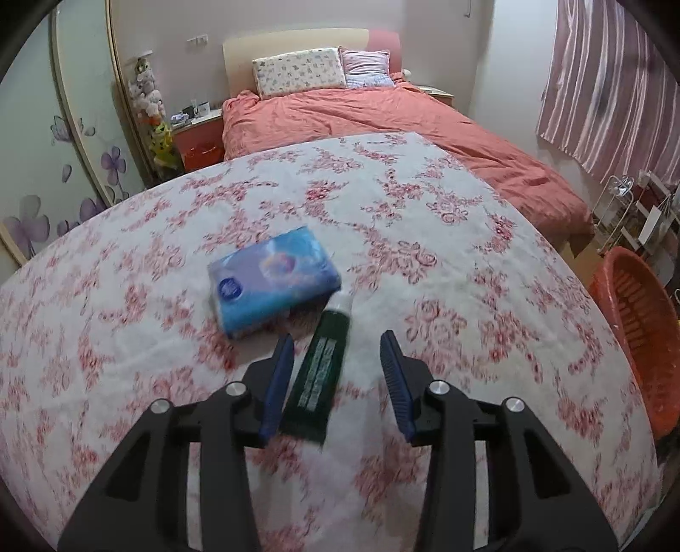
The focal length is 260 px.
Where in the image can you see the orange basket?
(637, 331)

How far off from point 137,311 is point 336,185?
203 millimetres

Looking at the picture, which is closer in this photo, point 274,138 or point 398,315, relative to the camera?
point 398,315

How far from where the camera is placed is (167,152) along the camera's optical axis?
1.51 meters

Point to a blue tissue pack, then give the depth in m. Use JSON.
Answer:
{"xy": [272, 283], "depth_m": 0.141}

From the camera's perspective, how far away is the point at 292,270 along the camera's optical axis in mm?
146

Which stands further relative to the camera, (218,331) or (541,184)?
(541,184)

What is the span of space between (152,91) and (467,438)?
2223mm

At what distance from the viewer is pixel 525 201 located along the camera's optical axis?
2.105 ft

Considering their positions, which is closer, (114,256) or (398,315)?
(398,315)

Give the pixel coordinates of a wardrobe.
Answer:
(63, 149)

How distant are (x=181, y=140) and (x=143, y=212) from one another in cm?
172.9

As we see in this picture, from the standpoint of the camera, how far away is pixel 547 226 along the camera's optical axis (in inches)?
24.88

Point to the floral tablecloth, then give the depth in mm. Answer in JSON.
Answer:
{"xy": [127, 340], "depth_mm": 134}

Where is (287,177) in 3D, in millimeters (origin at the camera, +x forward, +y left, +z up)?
(249, 52, 101)

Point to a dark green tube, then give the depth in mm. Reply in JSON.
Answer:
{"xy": [323, 365], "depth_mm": 118}

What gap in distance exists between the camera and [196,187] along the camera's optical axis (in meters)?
0.25

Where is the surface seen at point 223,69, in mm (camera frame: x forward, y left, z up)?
(1348, 866, 1555)

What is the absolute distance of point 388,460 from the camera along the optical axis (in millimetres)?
99

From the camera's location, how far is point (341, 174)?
250 mm

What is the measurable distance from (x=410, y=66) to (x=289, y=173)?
252.3cm

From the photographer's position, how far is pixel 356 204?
21.7 cm
